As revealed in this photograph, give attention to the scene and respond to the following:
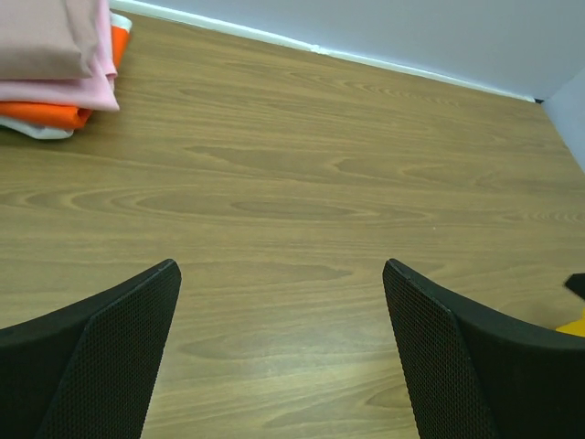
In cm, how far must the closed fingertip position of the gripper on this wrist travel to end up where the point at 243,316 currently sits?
20.2

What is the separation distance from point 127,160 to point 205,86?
0.516 feet

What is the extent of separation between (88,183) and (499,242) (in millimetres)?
522

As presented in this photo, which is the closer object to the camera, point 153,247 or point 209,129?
point 153,247

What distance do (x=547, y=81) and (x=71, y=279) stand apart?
934 millimetres

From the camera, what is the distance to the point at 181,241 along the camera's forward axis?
1.155 ft

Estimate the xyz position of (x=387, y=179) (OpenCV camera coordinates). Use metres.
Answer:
(0.127, -0.061, 0.492)

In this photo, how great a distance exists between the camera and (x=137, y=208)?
354 millimetres

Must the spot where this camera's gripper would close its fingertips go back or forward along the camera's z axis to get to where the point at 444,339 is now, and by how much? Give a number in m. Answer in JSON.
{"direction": "back", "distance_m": 0.059}

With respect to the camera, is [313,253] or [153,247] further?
[313,253]

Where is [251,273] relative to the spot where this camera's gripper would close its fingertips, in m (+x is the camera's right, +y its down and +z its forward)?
(-0.037, 0.030, 0.210)

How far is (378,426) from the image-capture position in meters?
0.324

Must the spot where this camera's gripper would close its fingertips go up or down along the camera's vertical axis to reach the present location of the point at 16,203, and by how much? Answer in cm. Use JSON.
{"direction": "up", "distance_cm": 3.7}

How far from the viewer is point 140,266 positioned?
327 mm

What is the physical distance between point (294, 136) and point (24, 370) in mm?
436

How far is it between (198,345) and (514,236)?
0.466m

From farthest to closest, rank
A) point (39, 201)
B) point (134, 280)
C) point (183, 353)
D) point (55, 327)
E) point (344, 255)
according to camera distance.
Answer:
point (344, 255) > point (39, 201) > point (183, 353) > point (134, 280) > point (55, 327)

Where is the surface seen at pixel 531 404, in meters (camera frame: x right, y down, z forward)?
(0.039, 0.030, 0.058)

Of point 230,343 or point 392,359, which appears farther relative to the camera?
point 392,359

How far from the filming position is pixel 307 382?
12.74 inches

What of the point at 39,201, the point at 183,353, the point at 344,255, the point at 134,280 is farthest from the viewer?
the point at 344,255

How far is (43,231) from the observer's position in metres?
0.315

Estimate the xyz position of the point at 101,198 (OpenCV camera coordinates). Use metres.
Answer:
(-0.189, -0.024, 0.347)

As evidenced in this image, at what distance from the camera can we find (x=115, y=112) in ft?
1.319

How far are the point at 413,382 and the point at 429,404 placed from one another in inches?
0.54

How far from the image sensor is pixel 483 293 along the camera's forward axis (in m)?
0.446

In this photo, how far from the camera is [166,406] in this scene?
279 millimetres
